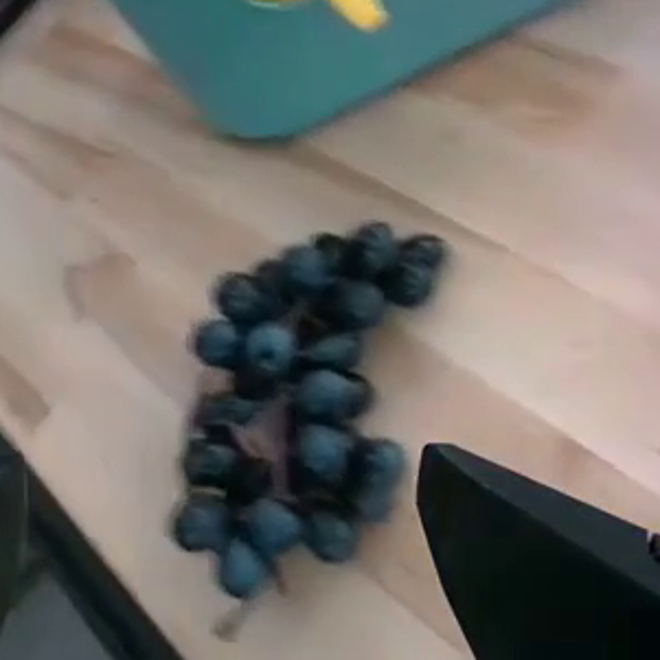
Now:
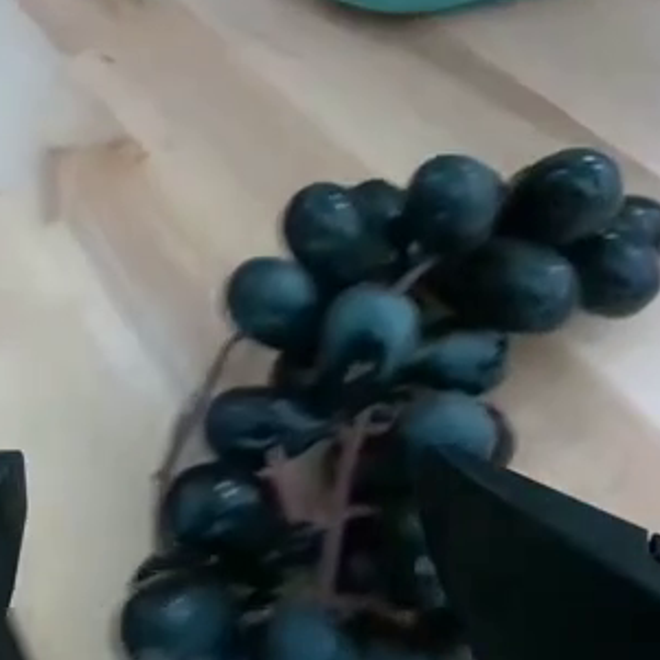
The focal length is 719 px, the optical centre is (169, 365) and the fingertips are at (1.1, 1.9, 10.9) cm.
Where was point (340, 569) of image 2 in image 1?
[289, 481]
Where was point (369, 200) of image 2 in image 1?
[262, 274]
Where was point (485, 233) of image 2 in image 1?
[325, 282]
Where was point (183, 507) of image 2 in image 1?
[192, 466]
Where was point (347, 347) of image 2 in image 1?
[258, 360]
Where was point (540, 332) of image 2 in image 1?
[375, 326]
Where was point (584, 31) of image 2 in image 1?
[390, 128]
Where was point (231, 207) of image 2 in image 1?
[193, 285]
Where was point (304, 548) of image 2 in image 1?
[263, 472]
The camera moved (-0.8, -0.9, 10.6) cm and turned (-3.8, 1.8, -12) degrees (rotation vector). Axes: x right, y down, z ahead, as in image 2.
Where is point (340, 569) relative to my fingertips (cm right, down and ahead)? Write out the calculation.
Same point in image 1: (289, 481)
Lens distortion: small
Corrected for the turn = (289, 481) rotated by (3.8, -1.8, 12) degrees = (244, 452)
Disparity in y = 452 - 569 = -117 px
Pixels from centre = 452 - 365 = 87 px
Depth = (focal length · move down - pixels from centre · move ahead) / disparity = (719 · (-0.9) - 87 · 10.6) / (-117) = (-647.1 - 922.2) / (-117) = -1569.3 / (-117) = 13.4 cm
Right of the camera = (x - centre x) · depth / focal length = (340 - 169) · 13.4 / 719 = 3.2 cm
Down from the camera = (y - centre y) · depth / focal length = (569 - 365) · 13.4 / 719 = 3.8 cm
Offset = (right, down, depth) - fingertips = (3.2, 3.8, 13.4) - (1.1, 1.9, 10.9) = (2.1, 1.9, 2.5) cm
If I closed now, would that point be between the fingertips? no
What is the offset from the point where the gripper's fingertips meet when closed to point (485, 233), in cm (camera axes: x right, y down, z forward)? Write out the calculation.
Same point in image 1: (325, 282)
Lens distortion: small
Corrected for the turn = (325, 282) rotated by (3.8, -1.8, 12) degrees = (322, 266)
Disparity in x = 322 - 485 = -163 px
Pixels from centre = 322 - 169 = 153 px
Depth = (focal length · move right - pixels from centre · move ahead) / disparity = (719 · (-0.8) - 153 · 10.6) / (-163) = (-575.2 - 1621.8) / (-163) = -2197 / (-163) = 13.5 cm
Right of the camera = (x - centre x) · depth / focal length = (485 - 169) · 13.5 / 719 = 5.9 cm
Down from the camera = (y - centre y) · depth / focal length = (233 - 365) · 13.5 / 719 = -2.5 cm
Offset = (right, down, depth) - fingertips = (5.9, -2.5, 13.5) - (1.1, 1.9, 10.9) = (4.8, -4.4, 2.6) cm
If I closed now, would that point be between the fingertips? no
